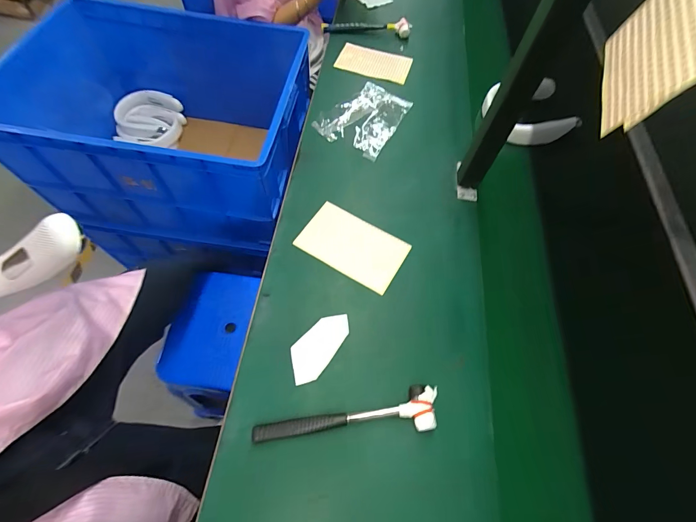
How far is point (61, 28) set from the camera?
979mm

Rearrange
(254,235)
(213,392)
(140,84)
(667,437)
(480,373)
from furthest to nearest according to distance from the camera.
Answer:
(140,84), (254,235), (213,392), (667,437), (480,373)

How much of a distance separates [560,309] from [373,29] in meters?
0.849

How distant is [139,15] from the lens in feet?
3.125

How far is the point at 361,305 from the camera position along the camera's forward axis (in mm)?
562

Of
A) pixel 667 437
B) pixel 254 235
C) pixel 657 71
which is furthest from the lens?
pixel 254 235

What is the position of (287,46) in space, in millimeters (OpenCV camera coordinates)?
(-169, -605, 955)

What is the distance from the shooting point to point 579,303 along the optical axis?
0.658 metres

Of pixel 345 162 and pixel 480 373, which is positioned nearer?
pixel 480 373

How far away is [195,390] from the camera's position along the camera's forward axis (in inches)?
31.36

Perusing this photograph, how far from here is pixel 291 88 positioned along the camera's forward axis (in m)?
0.865

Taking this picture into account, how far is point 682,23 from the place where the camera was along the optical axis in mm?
253

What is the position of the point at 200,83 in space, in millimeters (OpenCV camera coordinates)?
(-488, -587, 1124)

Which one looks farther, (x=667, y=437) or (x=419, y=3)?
(x=419, y=3)

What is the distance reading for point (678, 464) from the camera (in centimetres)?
55.0

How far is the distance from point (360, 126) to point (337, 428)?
626mm

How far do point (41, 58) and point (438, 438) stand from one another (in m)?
1.466

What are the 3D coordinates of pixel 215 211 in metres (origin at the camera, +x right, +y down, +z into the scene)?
(-0.353, -0.132, 0.897)

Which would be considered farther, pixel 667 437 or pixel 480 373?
pixel 667 437

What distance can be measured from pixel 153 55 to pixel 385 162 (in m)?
0.878

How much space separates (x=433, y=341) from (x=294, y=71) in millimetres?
752

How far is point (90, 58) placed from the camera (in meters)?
1.047

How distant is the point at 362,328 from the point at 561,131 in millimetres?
655
